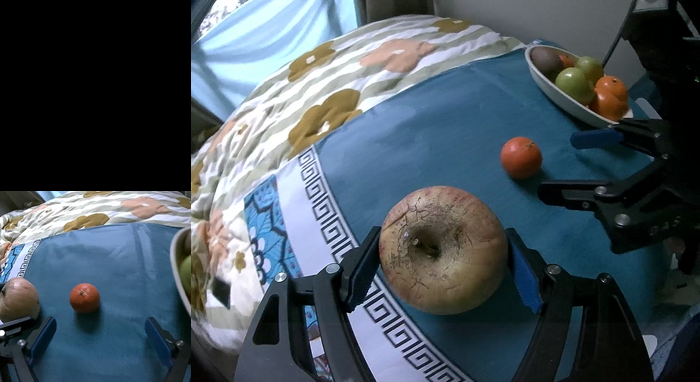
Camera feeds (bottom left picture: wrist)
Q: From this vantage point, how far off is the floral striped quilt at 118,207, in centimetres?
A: Somewhere near 55.0 centimetres.
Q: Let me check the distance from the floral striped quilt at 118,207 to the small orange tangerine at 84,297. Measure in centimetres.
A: Roughly 63.9 centimetres.
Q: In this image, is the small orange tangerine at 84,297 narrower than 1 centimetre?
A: no
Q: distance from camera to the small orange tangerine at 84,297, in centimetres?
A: Somewhere near 12.6 centimetres.
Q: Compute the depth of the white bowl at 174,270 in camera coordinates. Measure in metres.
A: The camera is 0.109 metres from the white bowl at 174,270.
